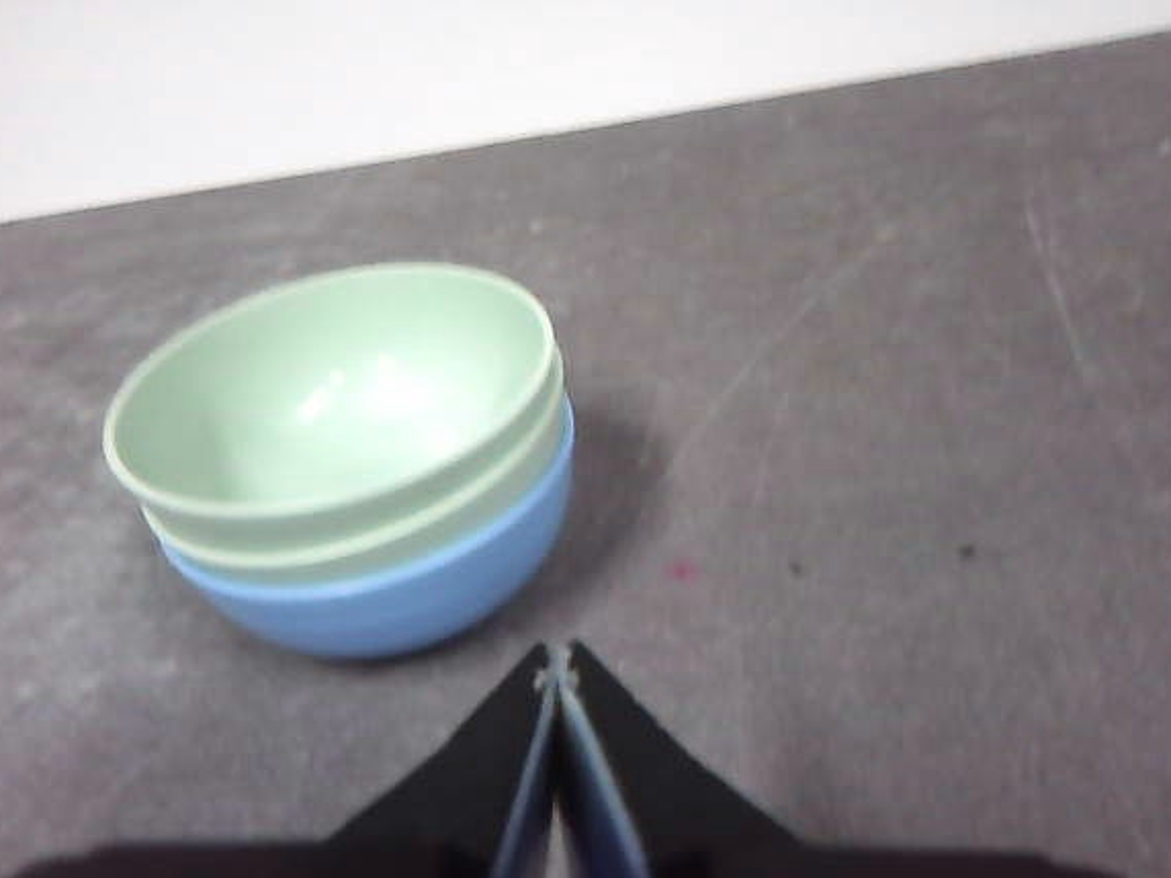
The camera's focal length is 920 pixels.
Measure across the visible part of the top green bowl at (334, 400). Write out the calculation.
Actual size ~ 12.9 cm
Opposite edges: (117, 477), (552, 332)
Apparent size = sqrt((552 - 117)**2 + (477 - 332)**2) = 459 px
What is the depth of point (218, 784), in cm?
27.3
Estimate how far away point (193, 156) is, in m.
0.74
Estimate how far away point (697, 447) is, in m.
0.36
